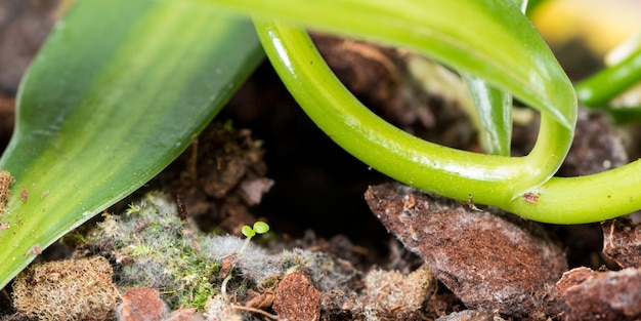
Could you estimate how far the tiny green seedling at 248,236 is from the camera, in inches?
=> 4.3 inches
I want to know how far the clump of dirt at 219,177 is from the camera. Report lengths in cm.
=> 12.3 centimetres
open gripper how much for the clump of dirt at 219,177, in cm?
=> 1.2 centimetres
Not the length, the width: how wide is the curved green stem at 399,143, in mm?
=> 5 millimetres
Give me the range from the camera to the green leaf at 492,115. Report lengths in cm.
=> 11.1 centimetres
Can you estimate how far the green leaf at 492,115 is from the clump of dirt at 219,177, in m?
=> 0.036 metres
